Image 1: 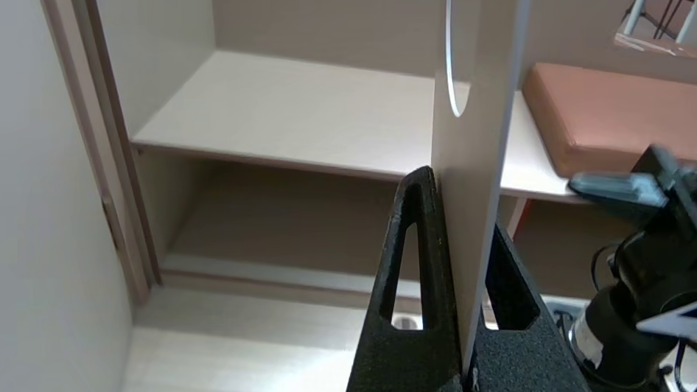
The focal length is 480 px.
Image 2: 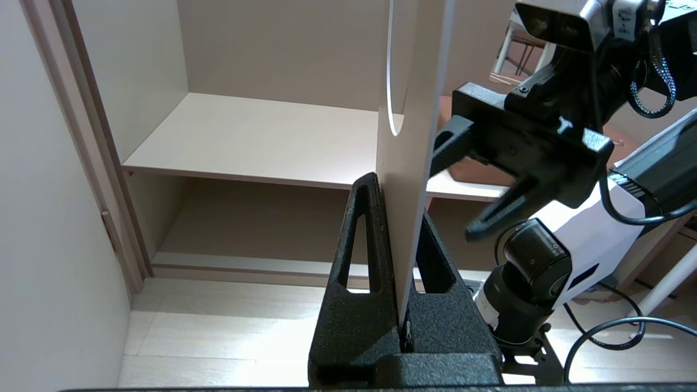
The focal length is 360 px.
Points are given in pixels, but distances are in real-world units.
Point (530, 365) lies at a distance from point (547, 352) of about 2.9 centimeters.
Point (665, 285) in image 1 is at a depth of 36.3 centimeters.
